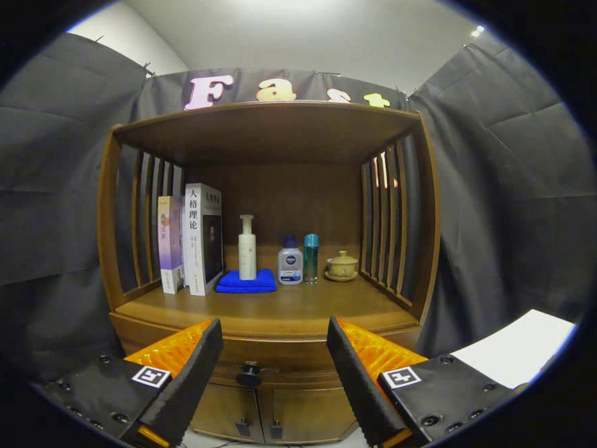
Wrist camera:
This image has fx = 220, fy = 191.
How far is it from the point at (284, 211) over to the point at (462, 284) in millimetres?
891 mm.
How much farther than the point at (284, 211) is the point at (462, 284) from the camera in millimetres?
150 mm.
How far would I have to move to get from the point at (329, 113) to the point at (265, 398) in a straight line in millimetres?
559 mm.
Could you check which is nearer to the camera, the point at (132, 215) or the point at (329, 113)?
The point at (329, 113).
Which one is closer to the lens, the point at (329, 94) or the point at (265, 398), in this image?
The point at (265, 398).
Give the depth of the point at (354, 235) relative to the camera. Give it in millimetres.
644 mm.
